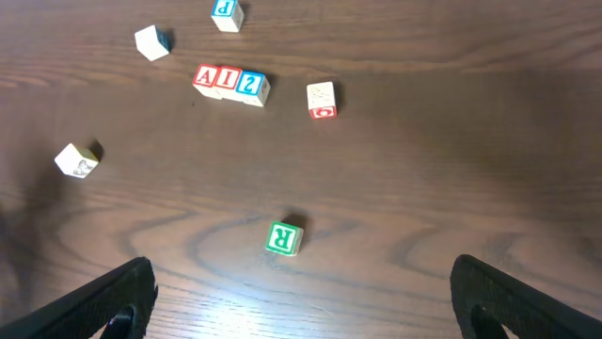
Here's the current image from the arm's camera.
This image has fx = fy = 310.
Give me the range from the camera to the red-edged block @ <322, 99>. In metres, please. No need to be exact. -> 0.34 m from the camera.
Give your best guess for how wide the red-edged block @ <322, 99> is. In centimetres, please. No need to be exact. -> About 3 cm.
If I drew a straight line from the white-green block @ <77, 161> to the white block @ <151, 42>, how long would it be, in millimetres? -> 184 mm or so.
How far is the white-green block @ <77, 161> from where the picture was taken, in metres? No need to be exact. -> I'd estimate 0.39 m.
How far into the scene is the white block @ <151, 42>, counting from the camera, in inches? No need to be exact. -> Around 16 in.
